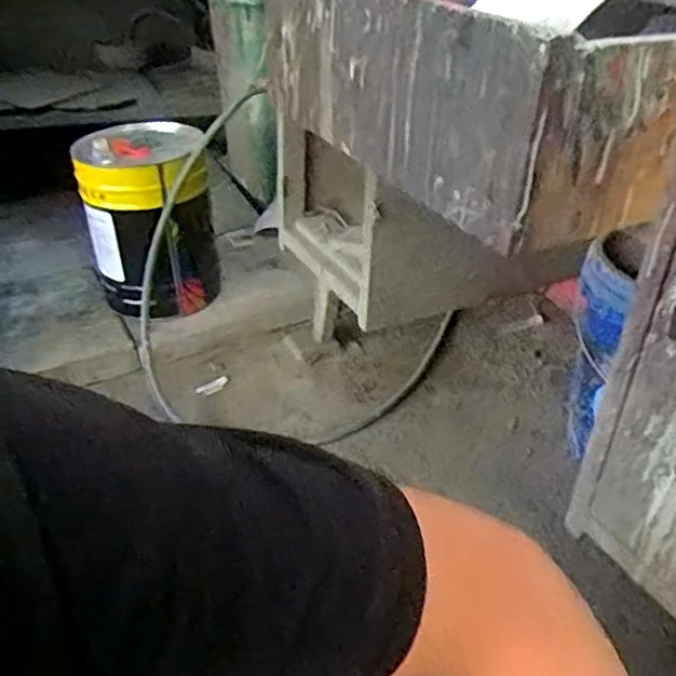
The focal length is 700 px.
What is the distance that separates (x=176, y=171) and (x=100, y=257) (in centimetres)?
25.6

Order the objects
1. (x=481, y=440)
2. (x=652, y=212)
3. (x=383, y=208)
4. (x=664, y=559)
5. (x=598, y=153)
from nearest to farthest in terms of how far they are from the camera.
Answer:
(x=598, y=153), (x=652, y=212), (x=664, y=559), (x=383, y=208), (x=481, y=440)

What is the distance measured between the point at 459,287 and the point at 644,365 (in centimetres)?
56.7

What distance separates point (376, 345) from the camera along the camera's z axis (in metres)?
1.489

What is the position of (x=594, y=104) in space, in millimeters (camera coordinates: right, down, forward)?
(198, -181, 543)

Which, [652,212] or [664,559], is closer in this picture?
[652,212]

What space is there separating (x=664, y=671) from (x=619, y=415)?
1.456 ft

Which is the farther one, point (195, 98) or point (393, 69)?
point (195, 98)

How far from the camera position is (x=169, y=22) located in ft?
7.443

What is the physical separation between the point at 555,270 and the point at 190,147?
765 mm

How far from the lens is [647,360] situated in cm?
70.1

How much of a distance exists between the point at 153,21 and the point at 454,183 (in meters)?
2.048

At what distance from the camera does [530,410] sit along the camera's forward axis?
135.0 cm

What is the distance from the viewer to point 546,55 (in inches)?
19.75

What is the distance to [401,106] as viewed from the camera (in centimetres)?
69.1

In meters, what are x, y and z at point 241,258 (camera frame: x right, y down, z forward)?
(-0.235, -0.193, 1.710)

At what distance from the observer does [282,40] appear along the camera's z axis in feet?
2.894

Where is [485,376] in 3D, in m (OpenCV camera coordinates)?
(0.308, 0.080, 1.468)

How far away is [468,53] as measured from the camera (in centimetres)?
58.1

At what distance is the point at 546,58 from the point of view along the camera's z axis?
502 mm

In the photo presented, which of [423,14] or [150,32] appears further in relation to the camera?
[150,32]

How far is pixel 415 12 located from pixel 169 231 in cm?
90.4

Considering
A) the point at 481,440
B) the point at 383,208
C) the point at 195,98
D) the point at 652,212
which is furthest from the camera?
the point at 195,98
